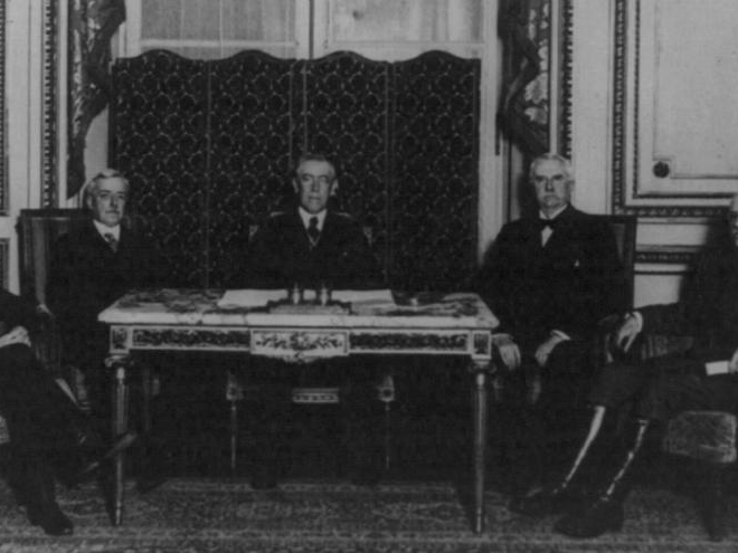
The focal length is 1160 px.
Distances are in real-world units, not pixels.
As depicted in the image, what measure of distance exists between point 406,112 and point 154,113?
1.07 metres

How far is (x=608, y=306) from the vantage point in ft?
14.5

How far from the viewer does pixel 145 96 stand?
4.91 metres

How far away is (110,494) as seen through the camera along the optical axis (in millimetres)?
3647

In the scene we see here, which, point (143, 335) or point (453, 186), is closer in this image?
point (143, 335)

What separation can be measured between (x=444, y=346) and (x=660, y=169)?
192cm

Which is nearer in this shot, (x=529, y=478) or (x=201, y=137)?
(x=529, y=478)

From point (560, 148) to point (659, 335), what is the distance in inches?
44.9

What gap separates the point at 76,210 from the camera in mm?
4663

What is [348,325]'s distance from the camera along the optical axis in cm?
347

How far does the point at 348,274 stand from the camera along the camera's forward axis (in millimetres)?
4617

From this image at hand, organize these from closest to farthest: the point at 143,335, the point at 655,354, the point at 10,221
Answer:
the point at 143,335, the point at 655,354, the point at 10,221

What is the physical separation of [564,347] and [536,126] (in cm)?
125

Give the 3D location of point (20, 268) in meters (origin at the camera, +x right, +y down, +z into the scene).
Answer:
(-1.41, -0.03, 4.69)

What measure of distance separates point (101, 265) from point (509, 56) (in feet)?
6.64

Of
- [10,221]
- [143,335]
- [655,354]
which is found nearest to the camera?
[143,335]

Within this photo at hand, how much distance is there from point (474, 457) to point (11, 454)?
1445 mm

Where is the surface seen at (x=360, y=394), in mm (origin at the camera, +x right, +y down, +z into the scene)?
(-30, 425, 4164)

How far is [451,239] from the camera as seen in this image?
16.3 ft

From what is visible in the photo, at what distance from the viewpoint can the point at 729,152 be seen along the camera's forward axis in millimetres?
4967

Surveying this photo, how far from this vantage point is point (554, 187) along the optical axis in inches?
177

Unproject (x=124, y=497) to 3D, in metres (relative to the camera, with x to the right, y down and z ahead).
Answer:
(-0.80, 0.72, 3.80)
